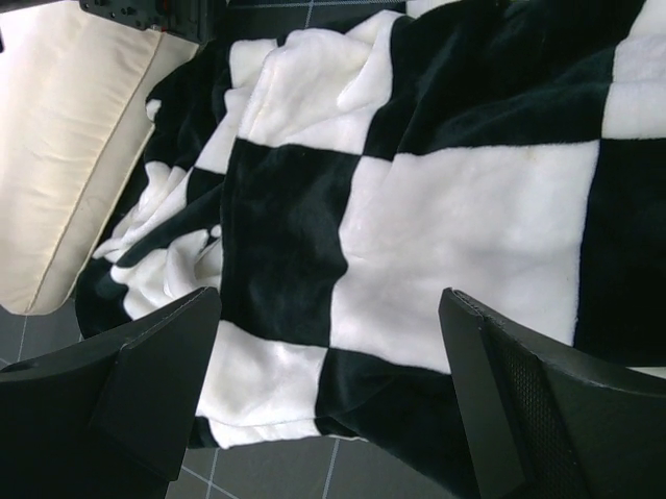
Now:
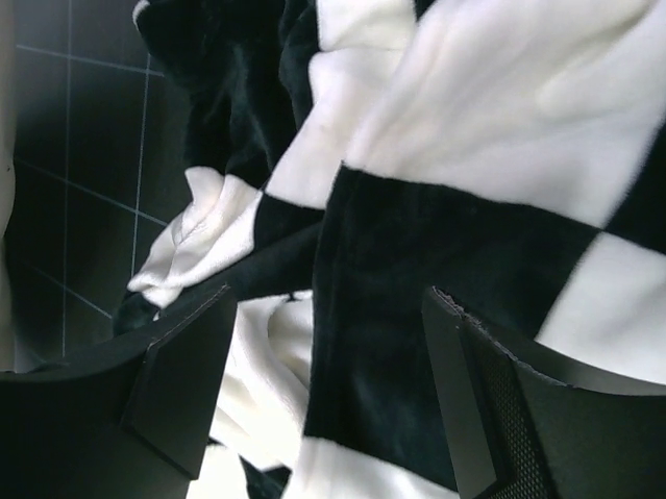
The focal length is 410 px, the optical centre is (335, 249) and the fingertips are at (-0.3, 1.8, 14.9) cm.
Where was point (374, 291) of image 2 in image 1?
[257, 215]
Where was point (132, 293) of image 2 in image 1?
[97, 259]
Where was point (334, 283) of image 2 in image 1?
[232, 211]
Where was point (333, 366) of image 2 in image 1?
[235, 278]
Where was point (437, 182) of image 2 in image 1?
[286, 143]
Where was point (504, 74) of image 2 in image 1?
[312, 84]
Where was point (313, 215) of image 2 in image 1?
[222, 177]
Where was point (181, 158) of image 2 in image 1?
[144, 156]
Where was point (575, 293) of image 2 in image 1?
[354, 192]
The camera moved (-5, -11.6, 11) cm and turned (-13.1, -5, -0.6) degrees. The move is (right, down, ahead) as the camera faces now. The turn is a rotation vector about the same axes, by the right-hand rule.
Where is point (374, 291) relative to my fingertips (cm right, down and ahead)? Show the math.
Same point in image 1: (257, 215)
Lens distortion: small
Without the rotation = (257, 215) rotated by (13.1, 5, 0.6) degrees = (292, 117)
Shift in y = 117 − 291 = -174 px
Pixels from centre = 117 − 249 = -132 px
Depth = (focal length × move down − pixels from centre × move ahead) ÷ shift = (410 × (-11.6) − (-132) × 11) ÷ (-174) = (-4756 − (-1452)) ÷ (-174) = -3304 ÷ (-174) = 19.0 cm
Right of the camera = (x − centre x) × depth ÷ focal length = (374 − 335) × 19.0 ÷ 410 = 1.8 cm
Down from the camera = (y − centre y) × depth ÷ focal length = (291 − 249) × 19.0 ÷ 410 = 1.9 cm
From the fingertips = (right, down, depth) − fingertips = (1.8, 1.9, 19.0) − (-0.3, 1.8, 14.9) = (2.1, 0.1, 4.1) cm
Between the fingers? no
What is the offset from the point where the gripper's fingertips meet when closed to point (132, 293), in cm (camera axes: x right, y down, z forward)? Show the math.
Same point in image 1: (97, 259)
Lens distortion: small
Without the rotation = (97, 259) rotated by (13.1, 5, 0.6) degrees = (139, 163)
Shift in y = 163 − 293 = -130 px
Pixels from centre = 163 − 249 = -86 px
Depth = (focal length × move down − pixels from centre × move ahead) ÷ shift = (410 × (-11.6) − (-86) × 11) ÷ (-130) = (-4756 − (-946)) ÷ (-130) = -3810 ÷ (-130) = 29.3 cm
Right of the camera = (x − centre x) × depth ÷ focal length = (132 − 335) × 29.3 ÷ 410 = -14.5 cm
Down from the camera = (y − centre y) × depth ÷ focal length = (293 − 249) × 29.3 ÷ 410 = 3.1 cm
From the fingertips = (right, down, depth) − fingertips = (-14.5, 3.1, 29.3) − (-0.3, 1.8, 14.9) = (-14.2, 1.3, 14.4) cm
Between the fingers? no
